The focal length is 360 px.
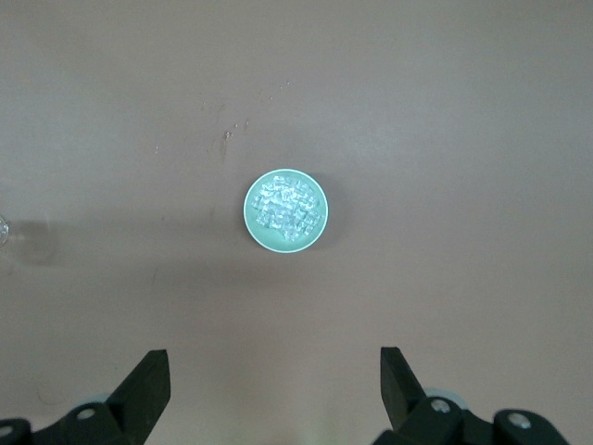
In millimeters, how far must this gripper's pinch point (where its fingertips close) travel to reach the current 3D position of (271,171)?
479

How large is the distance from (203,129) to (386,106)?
31.1 cm

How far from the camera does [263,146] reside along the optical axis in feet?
2.00

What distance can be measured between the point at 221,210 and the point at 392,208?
297mm

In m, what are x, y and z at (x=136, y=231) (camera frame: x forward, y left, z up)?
(0.637, 0.289, -0.013)

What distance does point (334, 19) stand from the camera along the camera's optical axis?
0.58 metres

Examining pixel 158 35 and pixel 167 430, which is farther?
pixel 167 430

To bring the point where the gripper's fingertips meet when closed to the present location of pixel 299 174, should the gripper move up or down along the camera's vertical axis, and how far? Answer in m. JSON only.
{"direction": "up", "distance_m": 0.138}

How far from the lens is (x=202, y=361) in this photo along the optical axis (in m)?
0.67

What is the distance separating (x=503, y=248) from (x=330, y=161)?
34.2 centimetres

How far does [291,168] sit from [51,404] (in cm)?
65.5

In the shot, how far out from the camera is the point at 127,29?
586 mm

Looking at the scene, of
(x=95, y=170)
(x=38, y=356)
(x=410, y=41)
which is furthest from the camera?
(x=38, y=356)

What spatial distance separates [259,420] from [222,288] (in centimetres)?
27.3

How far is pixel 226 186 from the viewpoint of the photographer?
0.62 meters

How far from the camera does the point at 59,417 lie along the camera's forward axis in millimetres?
698

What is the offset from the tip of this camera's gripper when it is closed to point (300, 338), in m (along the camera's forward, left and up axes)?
(0.497, -0.015, -0.152)

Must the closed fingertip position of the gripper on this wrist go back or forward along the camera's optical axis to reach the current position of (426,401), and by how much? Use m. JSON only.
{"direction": "back", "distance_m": 0.057}

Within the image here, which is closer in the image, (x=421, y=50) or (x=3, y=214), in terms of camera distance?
(x=421, y=50)

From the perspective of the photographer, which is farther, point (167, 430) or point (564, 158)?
point (167, 430)

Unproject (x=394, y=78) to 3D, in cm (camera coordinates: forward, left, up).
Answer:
(58.9, -15.8, 24.1)

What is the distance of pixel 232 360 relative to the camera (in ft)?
2.20

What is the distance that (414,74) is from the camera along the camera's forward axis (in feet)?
1.93

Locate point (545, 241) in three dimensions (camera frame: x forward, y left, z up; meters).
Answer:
(0.624, -0.433, -0.031)

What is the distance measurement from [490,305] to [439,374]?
0.16 metres

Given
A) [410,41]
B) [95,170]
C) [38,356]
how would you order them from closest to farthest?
[410,41] < [95,170] < [38,356]

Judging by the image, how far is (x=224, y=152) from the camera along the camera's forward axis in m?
0.61
